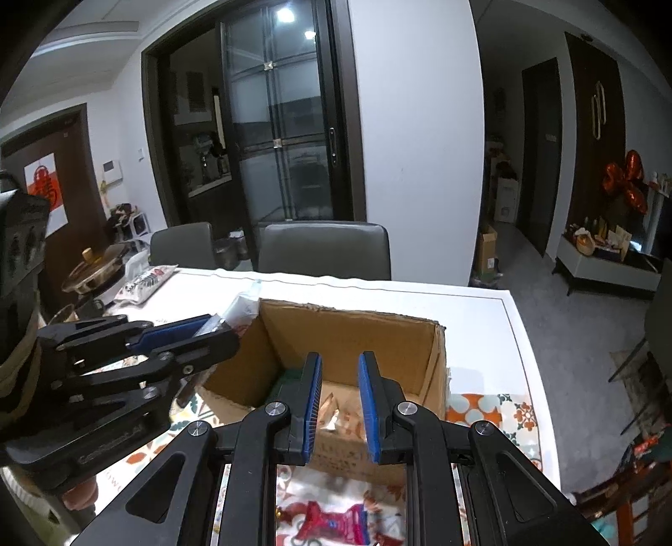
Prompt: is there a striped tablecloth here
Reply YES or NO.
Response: NO.

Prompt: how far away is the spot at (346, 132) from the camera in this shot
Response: Approximately 109.6cm.

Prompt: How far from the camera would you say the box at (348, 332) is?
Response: Approximately 29.9cm.

